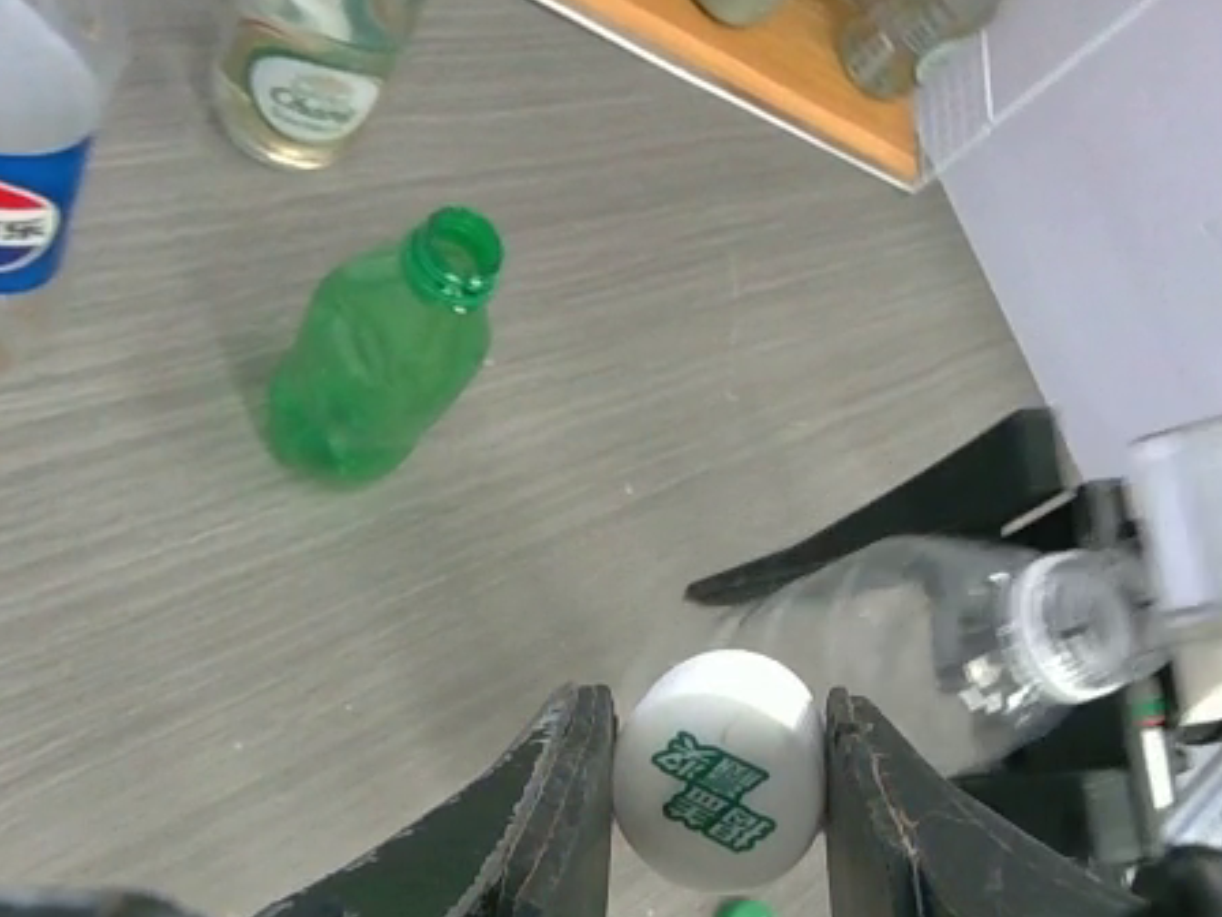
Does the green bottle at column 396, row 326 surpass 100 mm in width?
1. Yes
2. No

2

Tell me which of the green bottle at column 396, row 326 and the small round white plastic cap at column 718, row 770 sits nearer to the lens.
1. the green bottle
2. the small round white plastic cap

2

